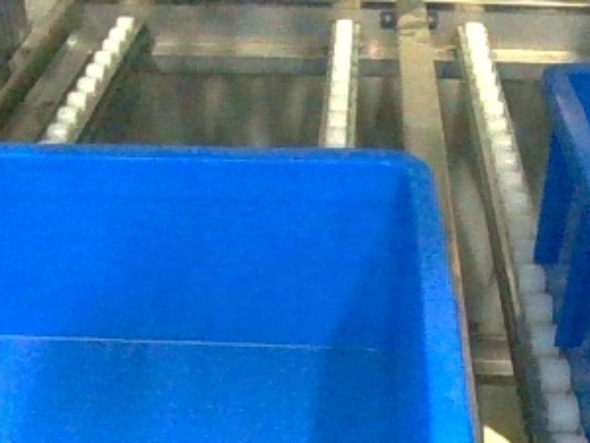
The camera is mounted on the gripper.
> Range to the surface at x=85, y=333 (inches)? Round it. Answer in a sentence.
It's about 23 inches away.
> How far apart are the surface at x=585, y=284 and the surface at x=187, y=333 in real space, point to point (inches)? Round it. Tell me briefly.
Roughly 11 inches.
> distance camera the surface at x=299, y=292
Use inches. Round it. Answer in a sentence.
The camera is 21 inches from the surface at x=299, y=292.
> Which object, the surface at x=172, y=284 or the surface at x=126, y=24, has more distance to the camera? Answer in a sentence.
The more distant is the surface at x=126, y=24.
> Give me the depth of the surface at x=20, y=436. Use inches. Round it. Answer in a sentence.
I'd estimate 20 inches.
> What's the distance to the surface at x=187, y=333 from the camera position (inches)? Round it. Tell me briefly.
About 23 inches.
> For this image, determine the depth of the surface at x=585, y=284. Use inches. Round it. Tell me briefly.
About 20 inches from the camera.
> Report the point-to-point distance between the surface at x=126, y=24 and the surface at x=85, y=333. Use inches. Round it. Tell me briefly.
Somewhere around 21 inches.
